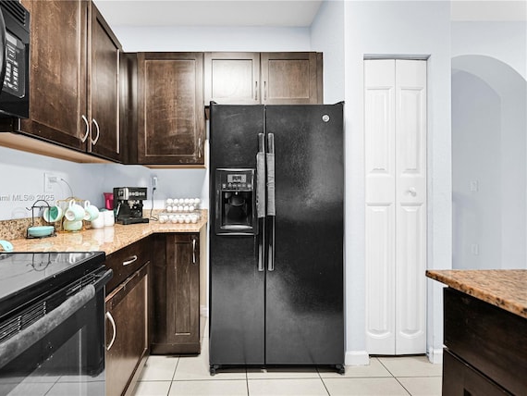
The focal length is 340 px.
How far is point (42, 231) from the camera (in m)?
1.88
